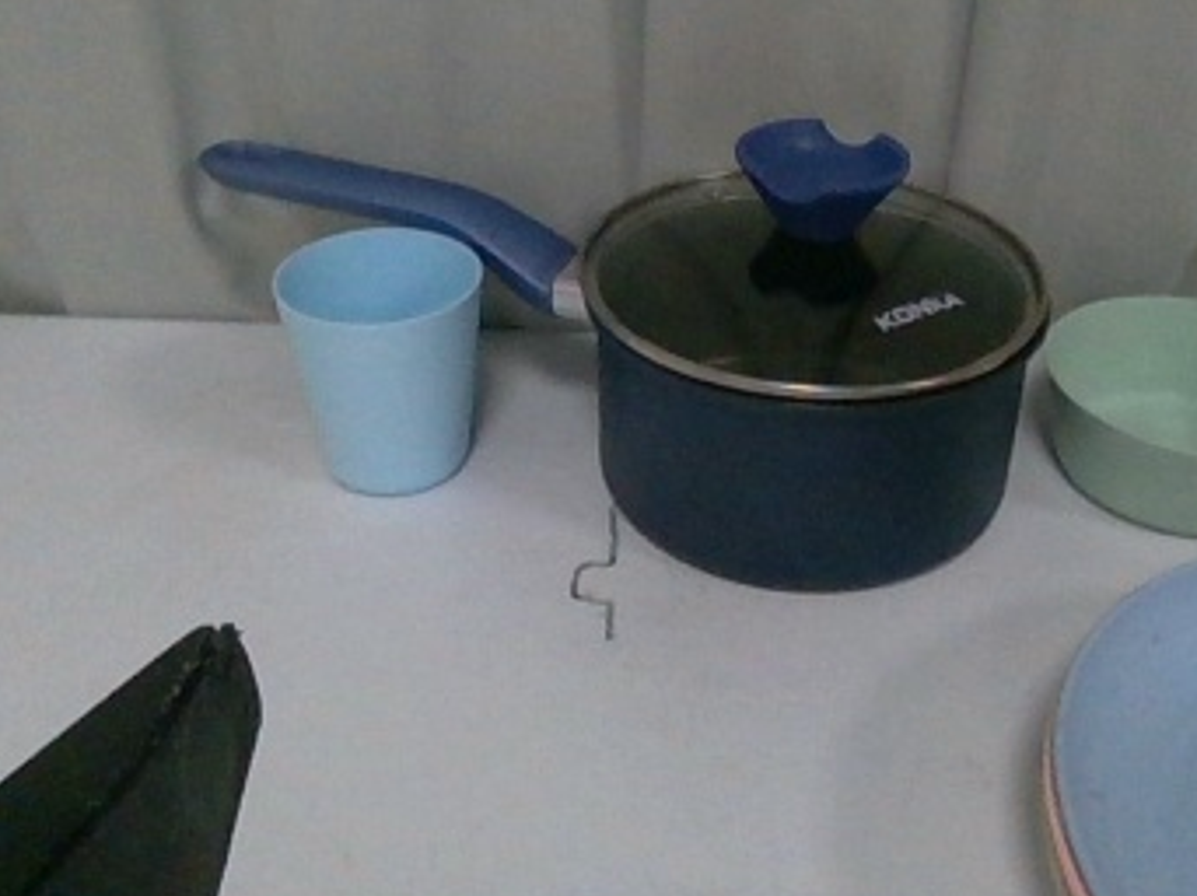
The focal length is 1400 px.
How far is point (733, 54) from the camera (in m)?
0.556
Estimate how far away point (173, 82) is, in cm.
57.2
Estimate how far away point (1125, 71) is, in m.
0.555
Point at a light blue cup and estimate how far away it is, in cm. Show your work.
Position in the image: (393, 386)
Opposite edges: (378, 229), (378, 491)
Apparent span = 491 - 229 = 262 px
Actual span ≈ 10.3 cm
Depth = focal length × actual span / apparent span = 1400 × 10.3 / 262 = 55.0 cm
